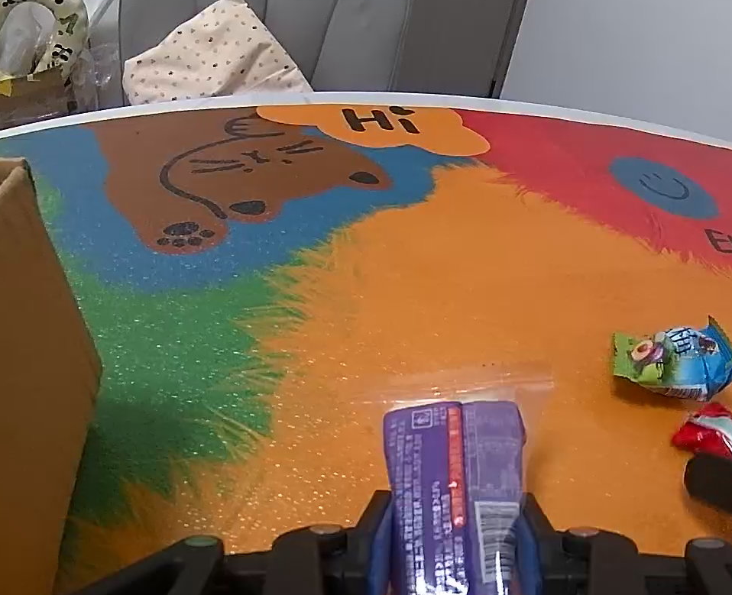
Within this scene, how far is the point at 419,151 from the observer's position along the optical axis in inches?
14.63

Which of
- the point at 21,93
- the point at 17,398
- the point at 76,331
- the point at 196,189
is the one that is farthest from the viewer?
the point at 21,93

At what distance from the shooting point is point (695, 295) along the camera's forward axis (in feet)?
0.942

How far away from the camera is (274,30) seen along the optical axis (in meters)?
0.895

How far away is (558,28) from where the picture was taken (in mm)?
1553

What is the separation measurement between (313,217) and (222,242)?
5.1 cm

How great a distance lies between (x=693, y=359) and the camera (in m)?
0.209

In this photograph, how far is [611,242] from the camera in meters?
0.316

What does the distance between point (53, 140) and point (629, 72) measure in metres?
1.325

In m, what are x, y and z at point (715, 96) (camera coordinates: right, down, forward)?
(0.697, -0.445, 0.967)

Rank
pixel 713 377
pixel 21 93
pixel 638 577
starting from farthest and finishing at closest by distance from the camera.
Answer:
1. pixel 21 93
2. pixel 713 377
3. pixel 638 577

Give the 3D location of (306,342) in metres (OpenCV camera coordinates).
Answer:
(-0.024, 0.018, 0.227)

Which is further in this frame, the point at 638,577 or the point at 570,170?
the point at 570,170

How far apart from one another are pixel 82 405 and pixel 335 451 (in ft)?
0.283

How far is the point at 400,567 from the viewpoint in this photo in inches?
4.77

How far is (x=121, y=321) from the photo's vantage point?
0.227 meters

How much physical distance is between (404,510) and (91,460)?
0.374 feet

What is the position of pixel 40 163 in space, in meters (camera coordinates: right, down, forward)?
(-0.219, -0.095, 0.329)

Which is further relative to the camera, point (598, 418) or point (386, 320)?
point (386, 320)

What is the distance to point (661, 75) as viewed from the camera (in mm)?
1127

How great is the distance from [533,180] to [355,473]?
25.3cm

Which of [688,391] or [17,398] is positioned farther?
[688,391]

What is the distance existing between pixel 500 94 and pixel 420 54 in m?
0.349
